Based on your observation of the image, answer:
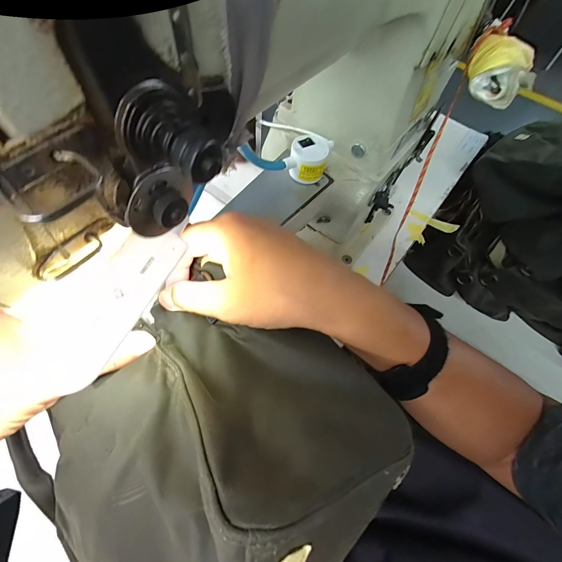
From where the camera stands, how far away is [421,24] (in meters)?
0.196

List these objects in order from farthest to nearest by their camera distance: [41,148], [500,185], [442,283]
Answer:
[442,283], [500,185], [41,148]

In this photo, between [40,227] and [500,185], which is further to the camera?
[500,185]

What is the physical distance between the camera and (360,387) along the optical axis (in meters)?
0.178

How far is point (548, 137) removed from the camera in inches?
20.09

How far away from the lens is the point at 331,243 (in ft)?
1.300

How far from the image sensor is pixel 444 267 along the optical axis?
58.9 cm

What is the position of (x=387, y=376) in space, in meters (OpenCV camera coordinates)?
(0.085, 0.075, 0.233)

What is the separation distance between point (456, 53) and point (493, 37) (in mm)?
32

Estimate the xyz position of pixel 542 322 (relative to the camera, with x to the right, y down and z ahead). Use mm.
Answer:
(523, 82, 591)

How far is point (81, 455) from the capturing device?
0.173 meters

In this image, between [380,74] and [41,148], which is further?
[380,74]

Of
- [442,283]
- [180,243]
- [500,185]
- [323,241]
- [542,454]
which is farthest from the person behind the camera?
[442,283]

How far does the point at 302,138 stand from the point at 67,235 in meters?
0.238

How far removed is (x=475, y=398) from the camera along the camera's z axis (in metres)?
0.241

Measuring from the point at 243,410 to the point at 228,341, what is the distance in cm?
5.7

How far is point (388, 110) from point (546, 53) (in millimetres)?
2512

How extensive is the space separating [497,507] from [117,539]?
1.418ft

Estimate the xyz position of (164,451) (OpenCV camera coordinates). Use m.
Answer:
(-0.062, 0.090, 0.157)

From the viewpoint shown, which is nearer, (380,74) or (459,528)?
(380,74)

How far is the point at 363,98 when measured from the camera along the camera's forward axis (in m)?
0.268

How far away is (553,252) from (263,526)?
612 mm

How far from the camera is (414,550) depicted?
0.347 meters
